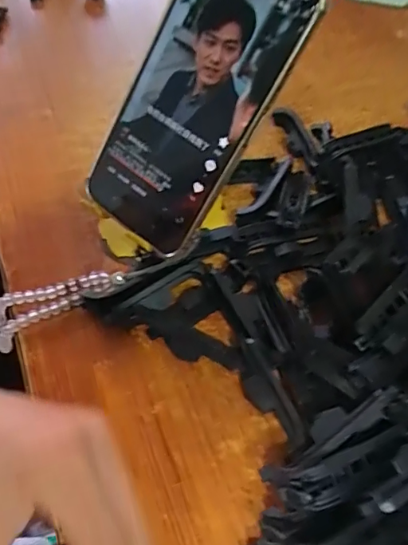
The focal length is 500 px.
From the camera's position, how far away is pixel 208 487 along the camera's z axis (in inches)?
10.30

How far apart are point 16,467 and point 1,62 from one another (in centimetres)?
49.1

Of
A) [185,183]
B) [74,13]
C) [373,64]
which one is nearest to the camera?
[185,183]

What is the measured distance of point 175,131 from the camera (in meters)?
0.285

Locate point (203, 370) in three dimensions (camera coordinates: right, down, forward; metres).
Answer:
(0.000, 0.058, 0.297)

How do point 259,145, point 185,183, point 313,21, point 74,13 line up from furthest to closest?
1. point 74,13
2. point 259,145
3. point 185,183
4. point 313,21

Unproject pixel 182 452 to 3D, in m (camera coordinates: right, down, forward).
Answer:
(-0.012, 0.097, 0.271)

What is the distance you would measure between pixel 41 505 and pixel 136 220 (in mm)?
176

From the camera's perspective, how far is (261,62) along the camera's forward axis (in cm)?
26.1

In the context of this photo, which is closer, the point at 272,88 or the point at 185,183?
the point at 272,88

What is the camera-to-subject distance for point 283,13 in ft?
0.825

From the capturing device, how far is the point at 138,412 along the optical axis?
0.280 m

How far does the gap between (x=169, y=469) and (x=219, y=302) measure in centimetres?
10.4

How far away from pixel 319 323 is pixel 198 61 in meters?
0.168

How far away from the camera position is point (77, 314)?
31.2 centimetres

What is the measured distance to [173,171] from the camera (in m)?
0.291

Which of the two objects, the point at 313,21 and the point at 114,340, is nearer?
the point at 313,21

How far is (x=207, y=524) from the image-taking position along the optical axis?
25.1 cm

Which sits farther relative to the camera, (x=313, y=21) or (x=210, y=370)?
(x=210, y=370)

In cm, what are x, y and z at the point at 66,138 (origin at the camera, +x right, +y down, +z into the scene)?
(-11.7, -11.4, 41.3)

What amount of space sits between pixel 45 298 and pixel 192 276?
0.095 m

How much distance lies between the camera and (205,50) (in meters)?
0.269

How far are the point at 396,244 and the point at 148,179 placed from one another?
16.5 centimetres
